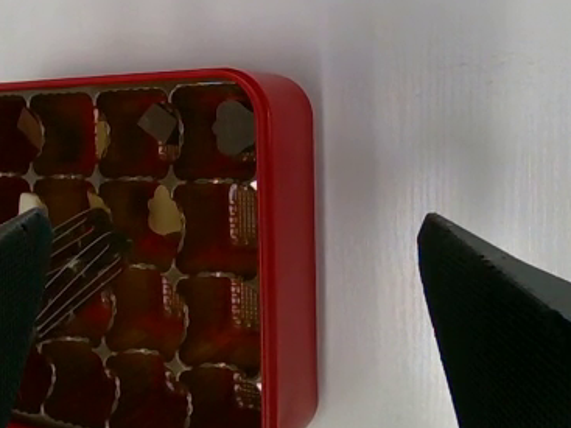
Compared with panning left, does panning the camera right carry less or more chance of the box near <187, 385> blocking the middle of the view?
less
To tow the box near <187, 385> further from the centre of the photo, which side of it should the rope be tied to, right or left?
left
